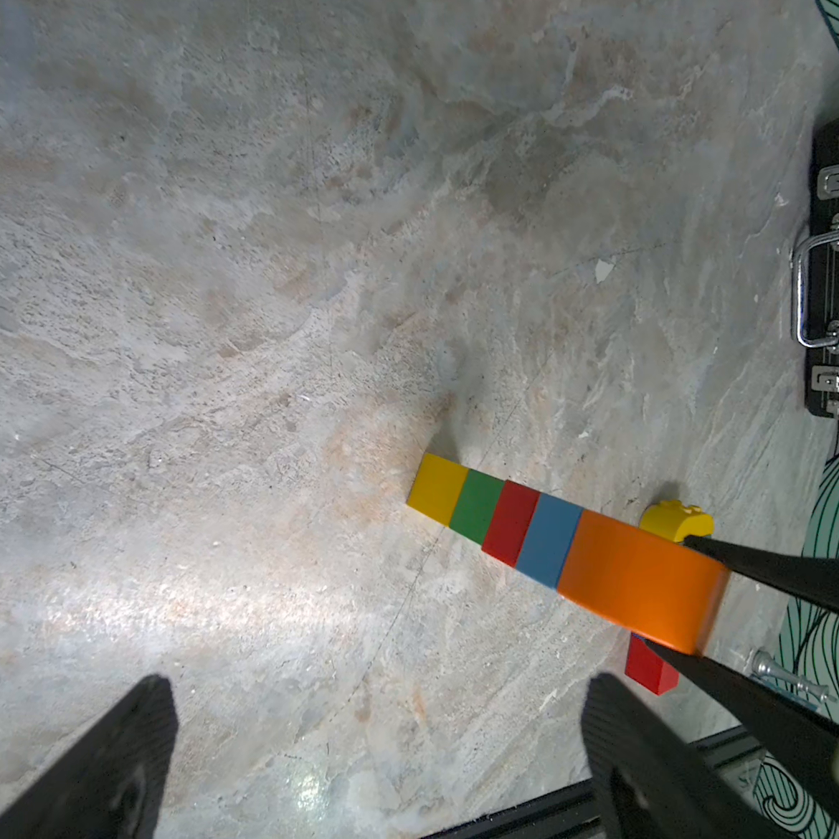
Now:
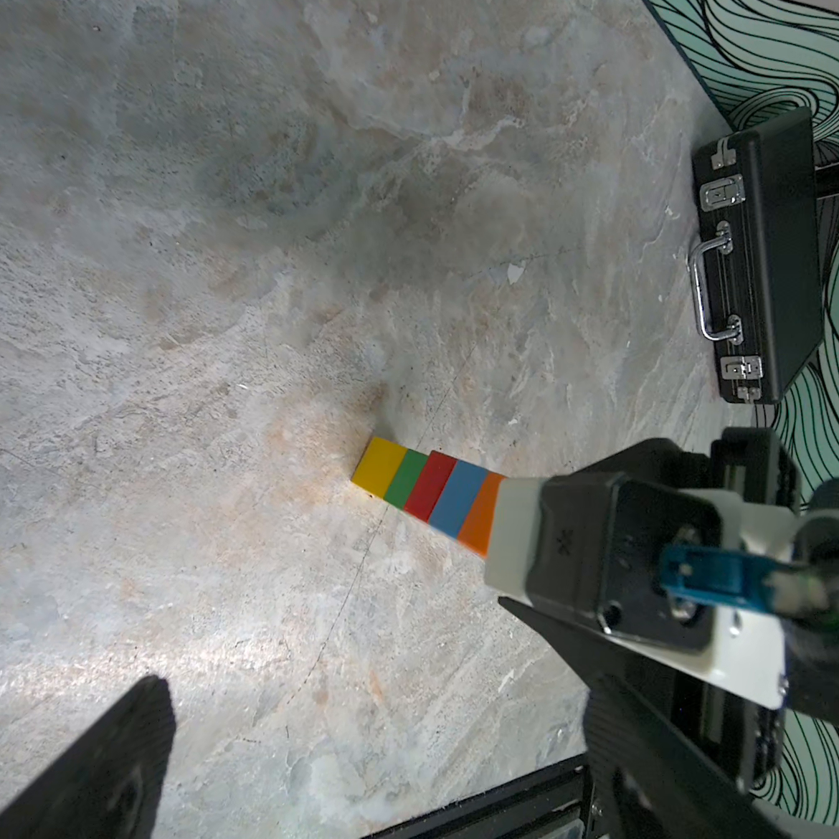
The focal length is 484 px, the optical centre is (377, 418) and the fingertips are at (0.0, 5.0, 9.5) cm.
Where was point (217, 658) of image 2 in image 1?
[263, 677]
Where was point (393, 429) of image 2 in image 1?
[457, 443]
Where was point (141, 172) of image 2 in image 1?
[207, 155]
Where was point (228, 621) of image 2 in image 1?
[275, 641]
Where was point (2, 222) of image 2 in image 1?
[55, 214]
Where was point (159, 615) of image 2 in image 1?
[207, 635]
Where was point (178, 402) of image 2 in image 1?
[235, 414]
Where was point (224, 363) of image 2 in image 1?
[286, 372]
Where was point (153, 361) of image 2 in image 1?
[211, 370]
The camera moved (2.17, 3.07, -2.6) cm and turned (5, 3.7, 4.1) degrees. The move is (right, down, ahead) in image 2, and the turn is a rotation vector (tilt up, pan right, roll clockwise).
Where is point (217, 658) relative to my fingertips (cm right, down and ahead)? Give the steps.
In image 1: (263, 677)
Lens distortion: small
With the camera's turn undone = (263, 677) rotated by (-5, -3.7, -4.1) degrees = (244, 749)
Shift in y = 749 - 658 = 91 px
Pixels from centre = 749 - 418 = 331 px
Depth = (focal length * move down - pixels from centre * move ahead) / shift = (484 * 3.07 - 331 * (-2.6)) / 91 = (1485.88 - (-860.6)) / 91 = 2346.48 / 91 = 25.8 cm
Right of the camera ~ -8.5 cm
Down from the camera ~ 12.0 cm
From the fingertips = (right, down, depth) - fingertips = (-8.5, 12.0, 25.8) - (0.0, 5.0, 9.5) = (-8.5, 7.0, 16.3) cm
If I closed now, would that point be between the fingertips? no
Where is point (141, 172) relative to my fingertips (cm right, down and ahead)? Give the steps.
In image 1: (207, 155)
Lens distortion: small
With the camera's turn undone = (207, 155) rotated by (-5, -3.7, -4.1) degrees = (162, 215)
Shift in y = 215 - 172 = 43 px
Pixels from centre = 215 - 418 = -203 px
Depth = (focal length * move down - pixels from centre * move ahead) / shift = (484 * 3.07 - (-203) * (-2.6)) / 43 = (1485.88 - 527.8) / 43 = 958.08 / 43 = 22.3 cm
Right of the camera ~ -11.0 cm
Down from the camera ~ -10.7 cm
From the fingertips = (right, down, depth) - fingertips = (-11.0, -10.7, 22.3) - (0.0, 5.0, 9.5) = (-11.0, -15.7, 12.8) cm
If I closed now, would that point be between the fingertips? no
